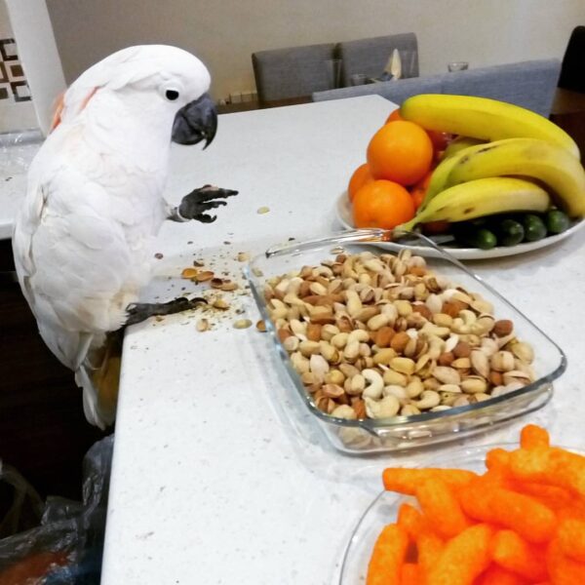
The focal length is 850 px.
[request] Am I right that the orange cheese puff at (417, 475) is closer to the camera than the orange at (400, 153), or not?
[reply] Yep
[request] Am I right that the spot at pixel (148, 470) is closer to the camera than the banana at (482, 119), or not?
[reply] Yep
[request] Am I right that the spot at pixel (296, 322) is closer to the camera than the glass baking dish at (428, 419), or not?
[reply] Nope
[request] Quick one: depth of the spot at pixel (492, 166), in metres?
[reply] 0.914
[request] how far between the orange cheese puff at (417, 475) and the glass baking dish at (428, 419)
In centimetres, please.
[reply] 5.7
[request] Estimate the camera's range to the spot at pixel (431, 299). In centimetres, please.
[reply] 81.3
